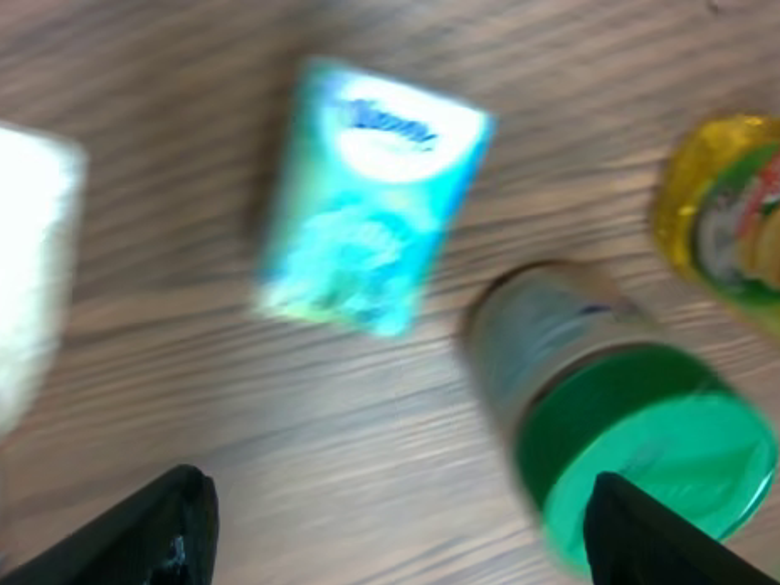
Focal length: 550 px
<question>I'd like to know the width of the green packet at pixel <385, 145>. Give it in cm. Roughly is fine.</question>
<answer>5</answer>
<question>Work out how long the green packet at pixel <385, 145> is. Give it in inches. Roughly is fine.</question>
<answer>3</answer>
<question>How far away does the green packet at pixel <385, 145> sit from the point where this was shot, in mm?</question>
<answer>143</answer>
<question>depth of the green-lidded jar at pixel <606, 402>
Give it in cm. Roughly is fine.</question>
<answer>13</answer>
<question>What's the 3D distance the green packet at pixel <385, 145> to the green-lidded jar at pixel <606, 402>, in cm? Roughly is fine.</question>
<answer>9</answer>
